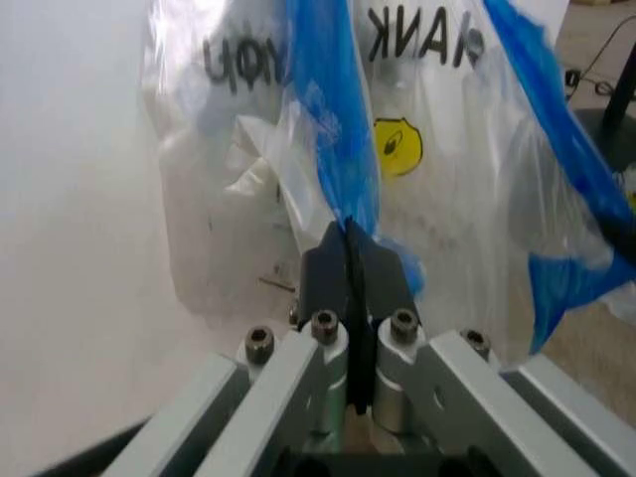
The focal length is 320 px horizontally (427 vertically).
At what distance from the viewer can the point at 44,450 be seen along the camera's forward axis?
448 mm

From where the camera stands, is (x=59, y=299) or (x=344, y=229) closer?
(x=344, y=229)

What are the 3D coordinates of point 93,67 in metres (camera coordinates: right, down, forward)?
(-0.209, -0.122, 0.299)

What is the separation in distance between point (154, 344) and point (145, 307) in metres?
0.05

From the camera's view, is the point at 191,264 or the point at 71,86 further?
the point at 191,264

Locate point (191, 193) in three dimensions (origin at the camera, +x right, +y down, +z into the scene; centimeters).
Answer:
(-13.3, -3.8, 34.2)

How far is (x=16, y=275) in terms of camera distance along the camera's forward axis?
0.34 metres

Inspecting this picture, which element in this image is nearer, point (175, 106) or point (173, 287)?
point (175, 106)

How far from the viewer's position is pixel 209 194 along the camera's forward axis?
34.7 centimetres

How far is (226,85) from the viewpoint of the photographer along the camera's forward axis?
1.033ft

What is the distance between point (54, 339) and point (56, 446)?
0.15m

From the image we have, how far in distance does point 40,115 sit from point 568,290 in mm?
453

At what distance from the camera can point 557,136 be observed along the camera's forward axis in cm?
21.4

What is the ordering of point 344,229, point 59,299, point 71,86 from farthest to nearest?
point 59,299
point 71,86
point 344,229

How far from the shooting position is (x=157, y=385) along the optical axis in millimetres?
476

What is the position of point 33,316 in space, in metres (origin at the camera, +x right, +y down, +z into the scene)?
(-0.327, 0.065, 0.368)

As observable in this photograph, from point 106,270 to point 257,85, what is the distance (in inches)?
9.65

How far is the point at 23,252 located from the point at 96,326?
10.3 cm

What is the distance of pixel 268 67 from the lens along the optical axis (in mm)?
325

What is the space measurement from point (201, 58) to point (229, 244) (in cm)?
15.0

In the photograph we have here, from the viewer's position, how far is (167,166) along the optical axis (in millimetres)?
328

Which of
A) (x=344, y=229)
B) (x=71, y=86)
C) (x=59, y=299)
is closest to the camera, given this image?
(x=344, y=229)

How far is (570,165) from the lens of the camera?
21.3 centimetres
